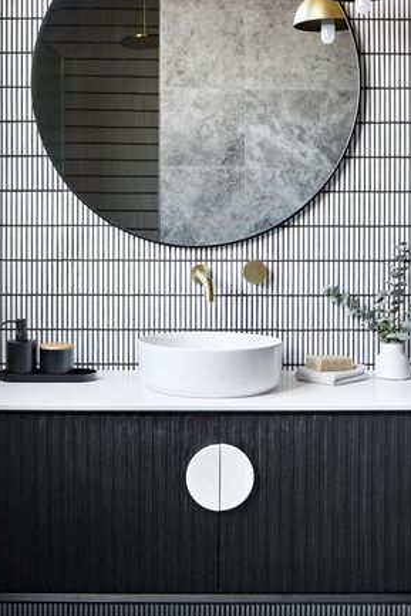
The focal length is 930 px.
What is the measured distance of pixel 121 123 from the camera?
2.59m

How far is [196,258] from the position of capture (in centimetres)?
267

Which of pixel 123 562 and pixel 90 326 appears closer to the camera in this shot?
pixel 123 562

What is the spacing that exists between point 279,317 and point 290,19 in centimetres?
86

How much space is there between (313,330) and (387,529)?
66 cm

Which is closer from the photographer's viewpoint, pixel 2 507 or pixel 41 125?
pixel 2 507

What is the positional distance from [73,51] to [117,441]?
112 cm

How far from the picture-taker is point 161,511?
2.22 meters

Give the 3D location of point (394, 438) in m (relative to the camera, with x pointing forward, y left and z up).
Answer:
(2.23, -0.45, -0.31)

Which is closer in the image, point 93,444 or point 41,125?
point 93,444

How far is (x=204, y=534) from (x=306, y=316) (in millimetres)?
756

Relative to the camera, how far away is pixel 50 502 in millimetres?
2211

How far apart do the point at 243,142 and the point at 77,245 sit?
558mm

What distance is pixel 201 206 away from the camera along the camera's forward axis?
264 centimetres

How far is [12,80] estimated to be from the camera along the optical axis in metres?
2.60

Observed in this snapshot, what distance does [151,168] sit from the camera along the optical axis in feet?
8.57

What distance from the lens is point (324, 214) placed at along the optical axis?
2.68 meters

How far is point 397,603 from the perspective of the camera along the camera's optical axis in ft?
7.41

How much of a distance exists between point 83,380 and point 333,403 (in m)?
0.67

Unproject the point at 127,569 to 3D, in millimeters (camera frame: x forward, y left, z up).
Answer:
(2232, 184, -613)

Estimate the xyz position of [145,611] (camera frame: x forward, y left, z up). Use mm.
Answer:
(2694, 170, -854)
